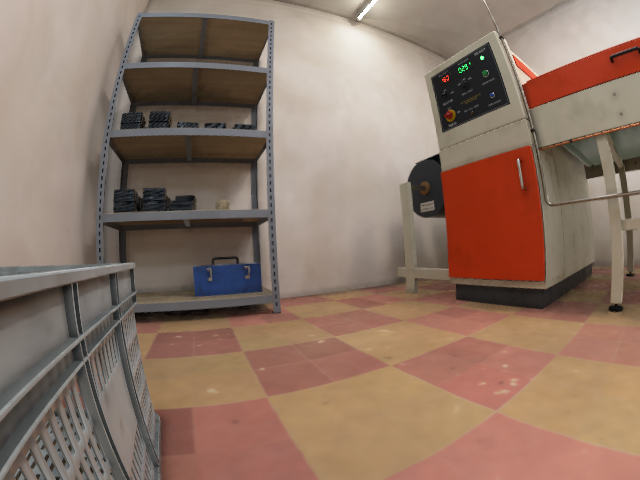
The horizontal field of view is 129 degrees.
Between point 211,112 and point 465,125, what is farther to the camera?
point 211,112

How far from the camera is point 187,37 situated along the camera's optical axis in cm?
144.1

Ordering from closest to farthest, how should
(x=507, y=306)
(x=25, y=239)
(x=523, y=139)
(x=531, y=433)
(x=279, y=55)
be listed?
(x=531, y=433) → (x=25, y=239) → (x=523, y=139) → (x=507, y=306) → (x=279, y=55)

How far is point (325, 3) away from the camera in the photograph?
2022 millimetres

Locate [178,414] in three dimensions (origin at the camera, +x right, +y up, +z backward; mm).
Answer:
(-274, -338, -429)

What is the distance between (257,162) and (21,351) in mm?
1872

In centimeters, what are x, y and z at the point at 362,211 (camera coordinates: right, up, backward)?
(32.5, 21.8, -214.6)

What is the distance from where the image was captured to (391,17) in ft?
7.211

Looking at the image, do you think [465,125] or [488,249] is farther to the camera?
[465,125]

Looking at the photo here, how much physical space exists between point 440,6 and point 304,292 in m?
2.952

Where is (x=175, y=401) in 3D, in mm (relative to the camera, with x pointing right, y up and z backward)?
(-305, -341, -478)

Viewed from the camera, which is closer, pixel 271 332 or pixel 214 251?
pixel 271 332

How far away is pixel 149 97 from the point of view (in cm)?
147.5

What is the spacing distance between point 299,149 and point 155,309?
1.416 m

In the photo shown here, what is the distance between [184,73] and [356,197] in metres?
1.485

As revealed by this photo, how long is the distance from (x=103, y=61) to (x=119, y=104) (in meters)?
0.441

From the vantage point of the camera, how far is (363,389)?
547mm

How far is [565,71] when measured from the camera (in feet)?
2.294

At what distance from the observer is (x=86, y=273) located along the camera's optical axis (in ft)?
0.559

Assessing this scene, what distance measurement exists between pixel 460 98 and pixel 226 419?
62.23 inches

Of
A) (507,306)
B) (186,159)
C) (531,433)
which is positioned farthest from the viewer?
(186,159)

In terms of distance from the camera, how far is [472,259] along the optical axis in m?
1.215

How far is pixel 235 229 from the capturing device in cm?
175.3
